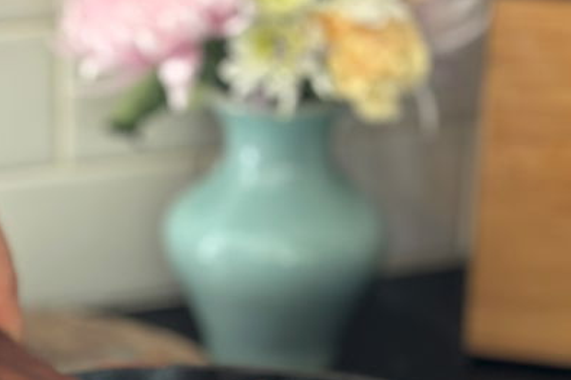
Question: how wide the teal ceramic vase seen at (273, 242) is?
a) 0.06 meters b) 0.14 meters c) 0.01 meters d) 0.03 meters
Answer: b) 0.14 meters

